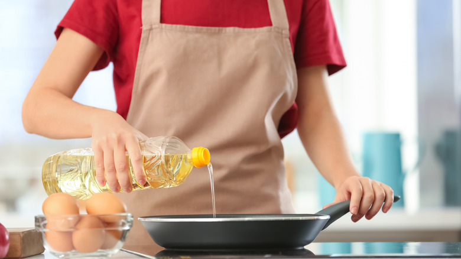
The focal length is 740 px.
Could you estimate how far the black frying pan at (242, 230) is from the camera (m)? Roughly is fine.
0.94 m
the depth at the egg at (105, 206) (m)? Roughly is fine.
0.95 m
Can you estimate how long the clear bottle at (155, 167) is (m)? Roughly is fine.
0.28 m
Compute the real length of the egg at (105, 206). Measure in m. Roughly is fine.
0.05 m
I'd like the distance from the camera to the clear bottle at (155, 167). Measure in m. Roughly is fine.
1.19 m
